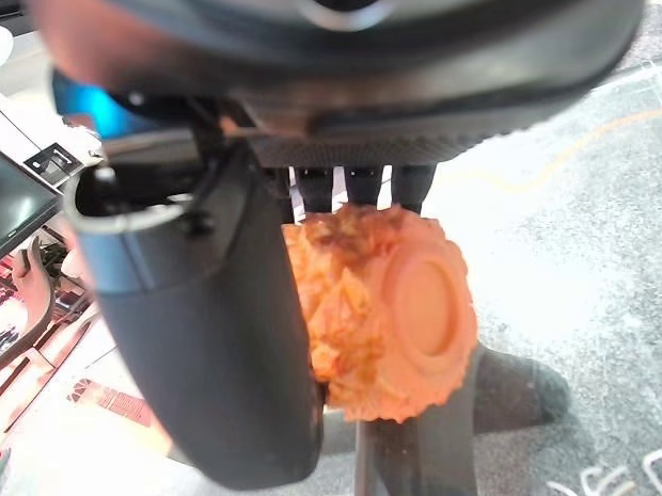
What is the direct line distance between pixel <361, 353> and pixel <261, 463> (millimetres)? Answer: About 36 mm, straight-line.
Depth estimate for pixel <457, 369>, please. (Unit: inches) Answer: Looks like 4.0 in.
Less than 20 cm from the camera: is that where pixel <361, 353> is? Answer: yes
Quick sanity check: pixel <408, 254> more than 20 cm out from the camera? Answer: no
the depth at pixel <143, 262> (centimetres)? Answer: That's 4.0 cm.
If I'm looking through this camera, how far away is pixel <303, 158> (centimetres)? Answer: It's roughly 7.3 cm from the lens.
